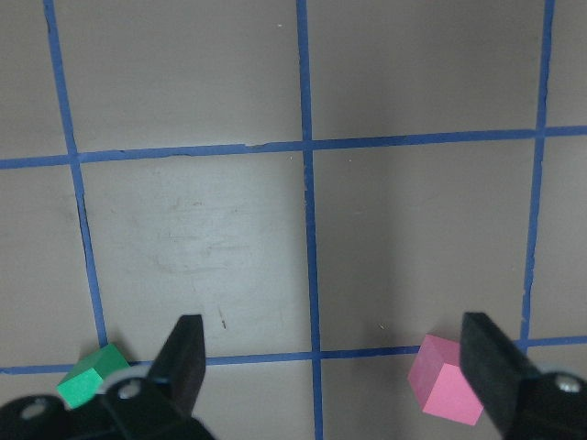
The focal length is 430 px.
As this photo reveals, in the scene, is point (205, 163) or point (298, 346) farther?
point (298, 346)

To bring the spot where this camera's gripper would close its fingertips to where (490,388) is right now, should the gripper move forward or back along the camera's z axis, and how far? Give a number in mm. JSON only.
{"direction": "back", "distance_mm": 38}

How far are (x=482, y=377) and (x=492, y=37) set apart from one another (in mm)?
392

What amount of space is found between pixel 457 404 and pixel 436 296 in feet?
0.367

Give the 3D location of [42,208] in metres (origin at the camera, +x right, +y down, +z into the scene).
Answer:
(-0.271, -0.010, 0.449)

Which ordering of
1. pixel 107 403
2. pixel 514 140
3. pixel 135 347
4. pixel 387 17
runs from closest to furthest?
pixel 107 403
pixel 387 17
pixel 514 140
pixel 135 347

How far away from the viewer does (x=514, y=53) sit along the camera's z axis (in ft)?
1.387

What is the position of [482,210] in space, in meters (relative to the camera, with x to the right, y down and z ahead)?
(0.194, -0.009, 0.458)

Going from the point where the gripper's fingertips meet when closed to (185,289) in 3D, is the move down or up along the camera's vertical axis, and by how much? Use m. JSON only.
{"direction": "down", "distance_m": 0.039}

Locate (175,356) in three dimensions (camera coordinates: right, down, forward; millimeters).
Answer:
(-34, 37, 116)

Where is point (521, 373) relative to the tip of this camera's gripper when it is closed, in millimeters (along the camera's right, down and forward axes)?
(44, 0, -52)

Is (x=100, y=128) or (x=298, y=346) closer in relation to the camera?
(x=100, y=128)

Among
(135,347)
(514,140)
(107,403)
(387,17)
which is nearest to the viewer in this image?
(107,403)

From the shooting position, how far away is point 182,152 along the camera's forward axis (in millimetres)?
438

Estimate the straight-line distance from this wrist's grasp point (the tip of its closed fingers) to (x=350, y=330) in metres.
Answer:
0.343

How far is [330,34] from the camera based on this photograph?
415 millimetres

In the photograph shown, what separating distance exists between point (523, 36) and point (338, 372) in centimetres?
40.7

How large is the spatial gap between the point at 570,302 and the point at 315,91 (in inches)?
14.56

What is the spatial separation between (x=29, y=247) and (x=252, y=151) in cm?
26.1

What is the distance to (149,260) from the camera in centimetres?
46.4

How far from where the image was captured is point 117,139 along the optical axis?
43.4 cm

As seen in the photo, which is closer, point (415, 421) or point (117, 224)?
point (117, 224)

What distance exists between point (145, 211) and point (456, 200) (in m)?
0.329

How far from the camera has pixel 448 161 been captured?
1.463ft

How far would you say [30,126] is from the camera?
16.90 inches

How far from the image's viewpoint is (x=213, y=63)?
420 millimetres

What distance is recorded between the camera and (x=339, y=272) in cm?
47.1
